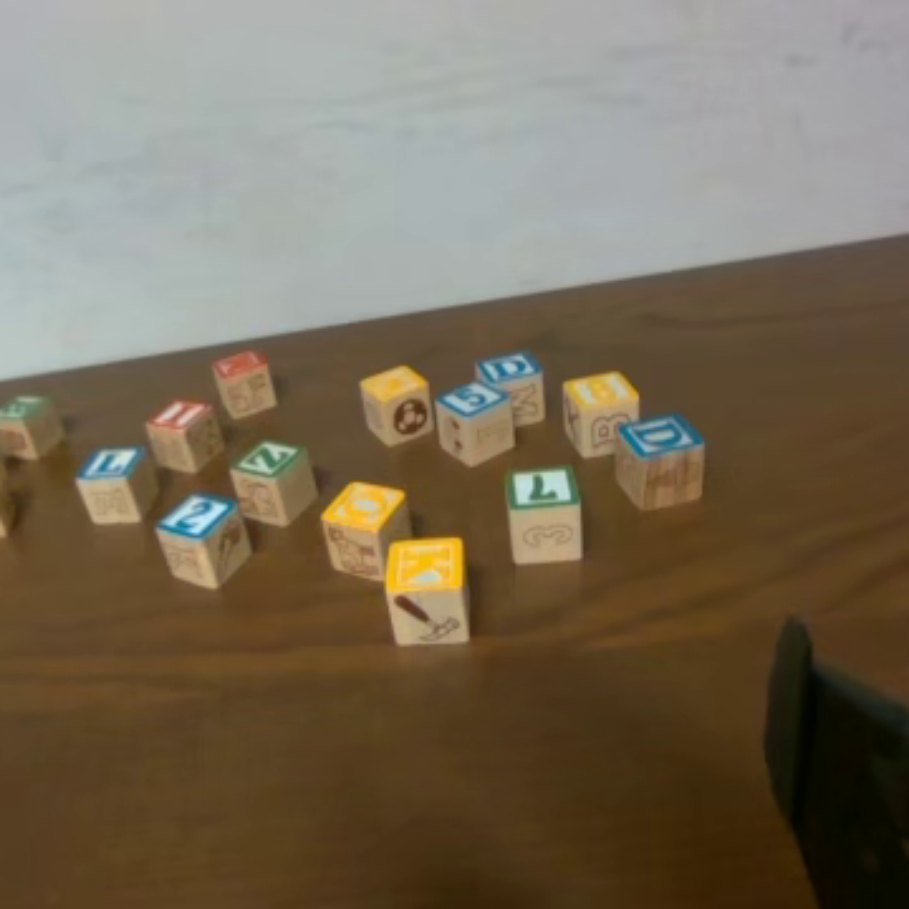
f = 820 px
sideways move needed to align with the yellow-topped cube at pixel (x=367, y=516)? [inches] 0.4 right
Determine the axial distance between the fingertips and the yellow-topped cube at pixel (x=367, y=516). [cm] 24.6
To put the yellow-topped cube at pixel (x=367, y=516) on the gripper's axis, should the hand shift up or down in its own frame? down
